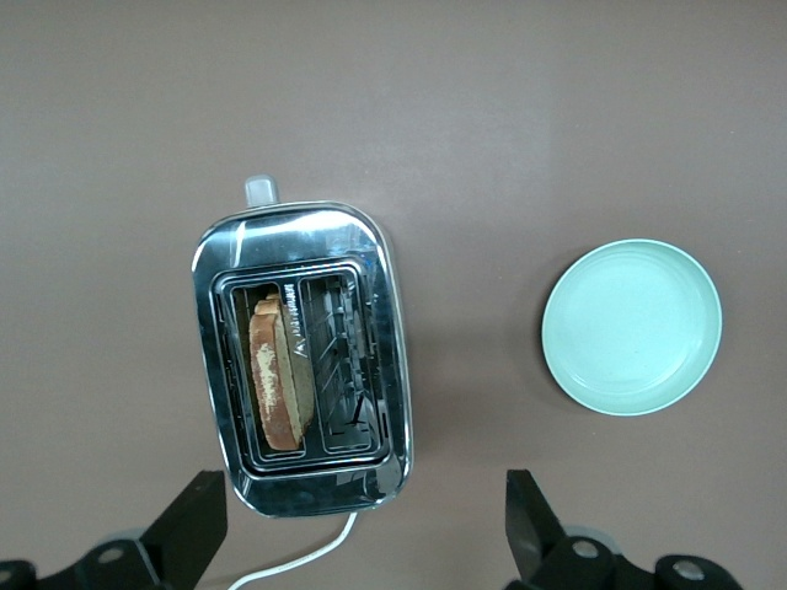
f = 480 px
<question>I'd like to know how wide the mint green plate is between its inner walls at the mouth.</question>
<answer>approx. 7.3 inches</answer>
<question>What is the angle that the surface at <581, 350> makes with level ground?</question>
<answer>approx. 2 deg</answer>
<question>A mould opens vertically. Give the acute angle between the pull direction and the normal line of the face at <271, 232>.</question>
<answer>approx. 6 deg</answer>
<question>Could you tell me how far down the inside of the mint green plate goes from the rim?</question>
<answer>approx. 0.6 inches</answer>
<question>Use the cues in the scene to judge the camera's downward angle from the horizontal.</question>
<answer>approx. 82 deg</answer>
